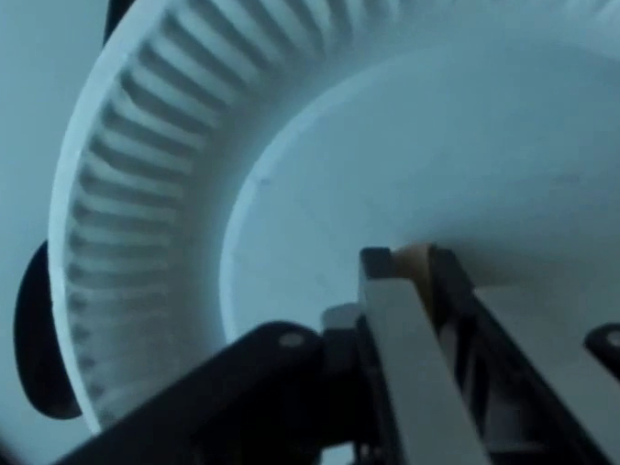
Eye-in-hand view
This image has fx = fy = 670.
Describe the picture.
A dim, bluish close-up shows a dark robot gripper with a small orange-brown object at its fingertips, over a white plate with a ridged rim.
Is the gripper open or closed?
The gripper is mostly closed, with a small orange-brown object between its fingertips.
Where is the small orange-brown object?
It is between the gripper's fingertips, over the white plate.
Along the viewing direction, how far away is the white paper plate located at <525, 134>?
Approx. 15.5 centimetres
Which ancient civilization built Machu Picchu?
Machu Picchu was built by the Inca.
